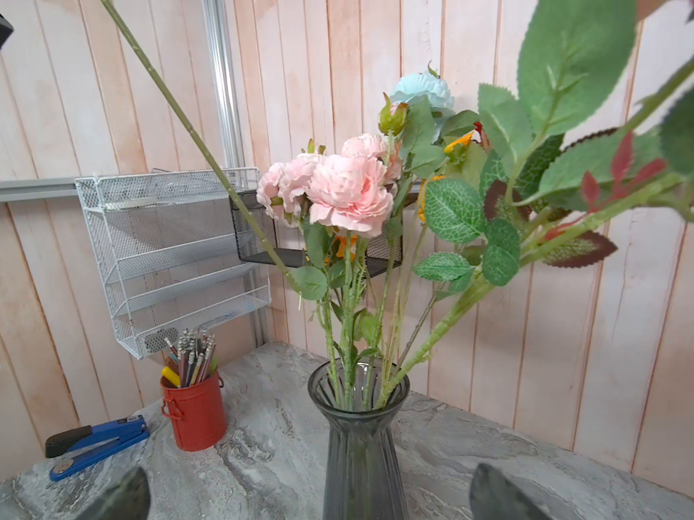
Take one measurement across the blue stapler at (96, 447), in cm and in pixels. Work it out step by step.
True size ≈ 6.1 cm
Edges: (88, 426), (101, 460)
Apparent size = √((101 − 88)² + (460 − 426)²) = 36 px
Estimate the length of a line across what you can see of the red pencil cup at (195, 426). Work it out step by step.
True size ≈ 11.2 cm
Edges: (191, 386), (198, 450)
Apparent size = √((198 − 191)² + (450 − 386)²) = 64 px
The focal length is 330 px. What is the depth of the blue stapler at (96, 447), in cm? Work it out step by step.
Distance = focal length × true size / apparent size = 330 × 6.1 / 36 = 55.9 cm
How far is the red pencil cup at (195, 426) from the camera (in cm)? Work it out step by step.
Distance = focal length × true size / apparent size = 330 × 11.2 / 64 = 57.7 cm
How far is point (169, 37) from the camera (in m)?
0.70
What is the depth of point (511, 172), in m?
0.14
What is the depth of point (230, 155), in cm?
81.6
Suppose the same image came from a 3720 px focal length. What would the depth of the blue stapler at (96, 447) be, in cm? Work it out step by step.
Distance = focal length × true size / apparent size = 3720 × 6.1 / 36 = 630.3 cm
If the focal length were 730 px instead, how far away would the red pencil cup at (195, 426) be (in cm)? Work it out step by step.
Distance = focal length × true size / apparent size = 730 × 11.2 / 64 = 127.7 cm
